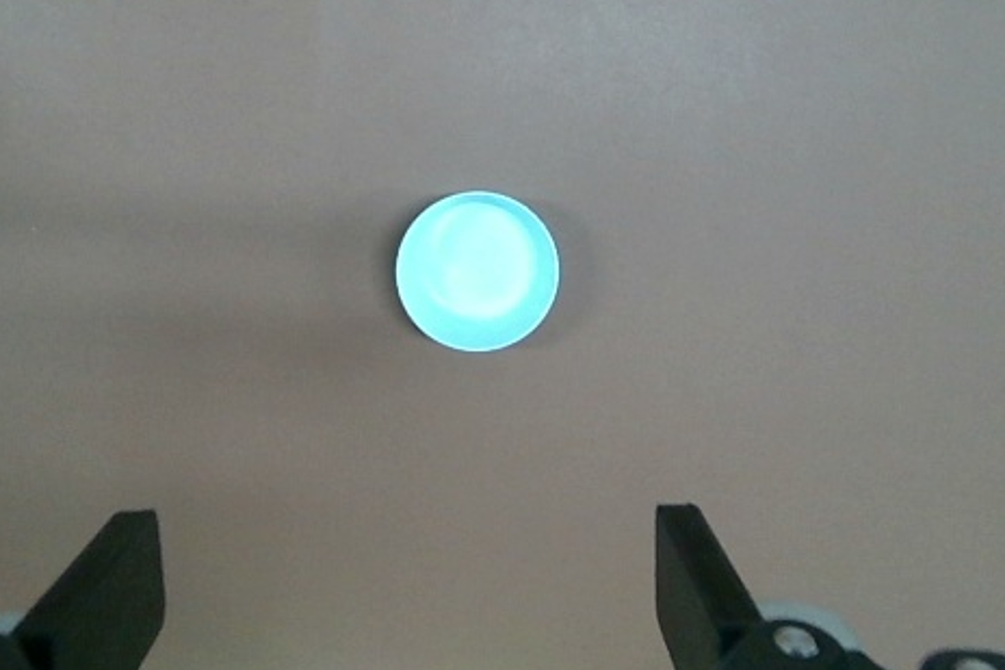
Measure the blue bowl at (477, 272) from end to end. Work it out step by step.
Physical size ≈ 12.4 cm
Endpoints: (395, 272), (559, 272)
Size in pixels = 559 − 395 = 164 px
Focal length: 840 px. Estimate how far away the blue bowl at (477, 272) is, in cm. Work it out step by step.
Distance = focal length × physical size / size in pixels = 840 × 12.4 / 164 = 63.5 cm
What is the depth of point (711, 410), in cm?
67.6
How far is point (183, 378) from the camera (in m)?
0.677
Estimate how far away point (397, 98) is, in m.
0.645
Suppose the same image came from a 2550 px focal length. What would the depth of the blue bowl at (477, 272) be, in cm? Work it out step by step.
Distance = focal length × physical size / size in pixels = 2550 × 12.4 / 164 = 192.8 cm
